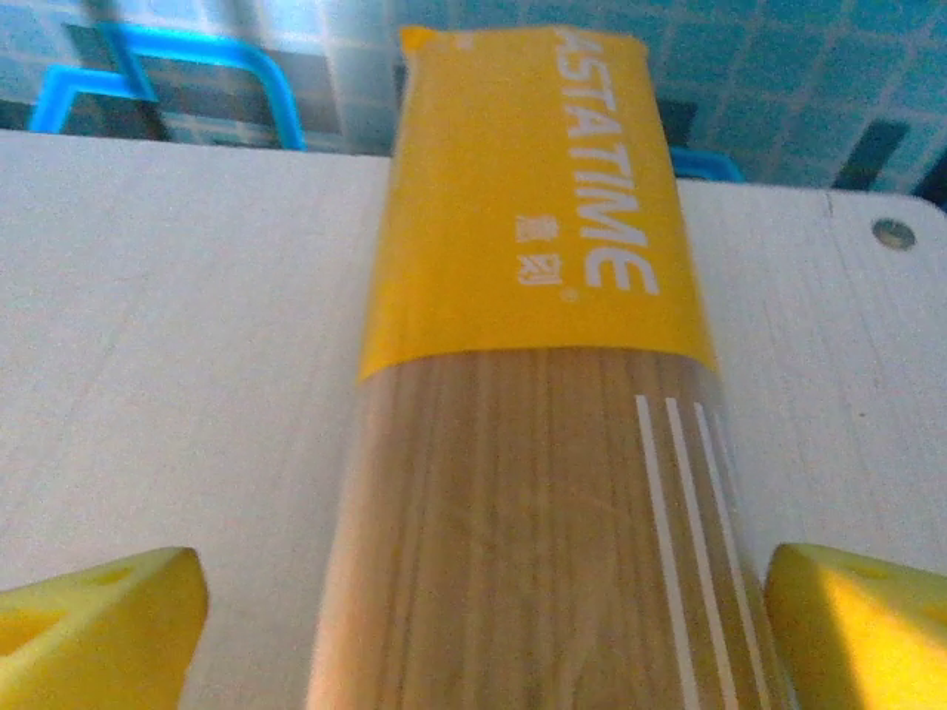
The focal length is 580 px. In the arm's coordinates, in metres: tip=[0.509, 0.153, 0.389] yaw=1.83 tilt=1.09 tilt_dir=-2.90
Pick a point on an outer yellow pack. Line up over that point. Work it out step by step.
Outer yellow pack: pixel (534, 225)
Going straight down, the gripper lands at: (484, 575)
Offset right in the image ≈ 0.013 m
Offset up in the image ≈ 0.076 m
Image right, in the arm's axes = (cos(yaw), sin(yaw)) = (cos(1.83), sin(1.83)) = (-0.256, 0.967)
Image up, in the arm's axes = (-sin(yaw), cos(yaw)) = (-0.967, -0.256)
Move = offset right × image right + offset up × image up = 0.013 × (-0.256, 0.967) + 0.076 × (-0.967, -0.256) = (-0.077, -0.007) m
New position = tip + move = (0.509, 0.153) + (-0.077, -0.007) = (0.432, 0.146) m
Length of the move = √((-0.077)² + (-0.007)²) = 0.077 m
Lined up to begin with (within 0.02 m)? 0.077 ≥ 0.02, so no
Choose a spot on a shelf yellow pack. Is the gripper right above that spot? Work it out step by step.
Shelf yellow pack: pixel (537, 548)
Going straight down, the gripper lands at: (484, 575)
Offset right in the image ≈ 0.009 m
Offset up in the image ≈ 0.004 m
Image right, in the arm's axes = (cos(yaw), sin(yaw)) = (cos(1.83), sin(1.83)) = (-0.256, 0.967)
Image up, in the arm's axes = (-sin(yaw), cos(yaw)) = (-0.967, -0.256)
Move = offset right × image right + offset up × image up = 0.009 × (-0.256, 0.967) + 0.004 × (-0.967, -0.256) = (-0.006, 0.008) m
New position = tip + move = (0.509, 0.153) + (-0.006, 0.008) = (0.503, 0.161) m
Length of the move = √((-0.006)² + 0.008²) = 0.010 m
Lined up (within 0.02 m)? 0.010 < 0.02, so yes
